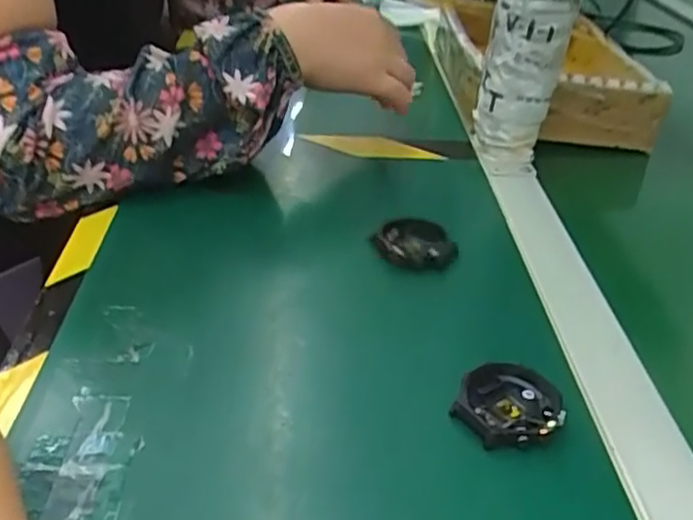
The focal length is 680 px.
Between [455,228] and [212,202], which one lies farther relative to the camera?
[455,228]

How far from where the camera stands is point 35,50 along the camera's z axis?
45.5cm

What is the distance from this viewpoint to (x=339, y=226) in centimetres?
60.2

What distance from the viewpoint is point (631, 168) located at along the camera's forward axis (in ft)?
2.08

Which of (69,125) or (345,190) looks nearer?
(69,125)

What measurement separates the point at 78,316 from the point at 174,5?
1.794ft

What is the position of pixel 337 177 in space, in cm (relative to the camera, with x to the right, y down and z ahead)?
(-0.8, -7.2, 60.0)

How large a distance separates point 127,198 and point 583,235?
0.44 m

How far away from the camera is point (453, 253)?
0.45 m

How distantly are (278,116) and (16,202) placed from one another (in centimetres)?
19.8

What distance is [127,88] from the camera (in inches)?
18.34

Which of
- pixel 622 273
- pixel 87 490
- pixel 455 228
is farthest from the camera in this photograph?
pixel 622 273

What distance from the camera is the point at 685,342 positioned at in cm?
82.3

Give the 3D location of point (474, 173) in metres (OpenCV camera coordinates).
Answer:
(0.111, -0.075, 0.591)

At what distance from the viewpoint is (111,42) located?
68.2cm

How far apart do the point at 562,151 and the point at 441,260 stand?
0.792 feet

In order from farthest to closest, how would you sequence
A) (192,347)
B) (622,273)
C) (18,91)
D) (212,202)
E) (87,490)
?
(622,273) → (212,202) → (18,91) → (192,347) → (87,490)

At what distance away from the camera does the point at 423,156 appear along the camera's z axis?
1.910ft

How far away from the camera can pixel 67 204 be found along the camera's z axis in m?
0.48

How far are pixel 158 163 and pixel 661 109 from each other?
44.2 centimetres

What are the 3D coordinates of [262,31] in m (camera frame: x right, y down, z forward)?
(-0.057, -0.155, 0.464)

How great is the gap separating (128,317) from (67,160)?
13.9 cm

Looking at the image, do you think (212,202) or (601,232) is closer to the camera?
(212,202)
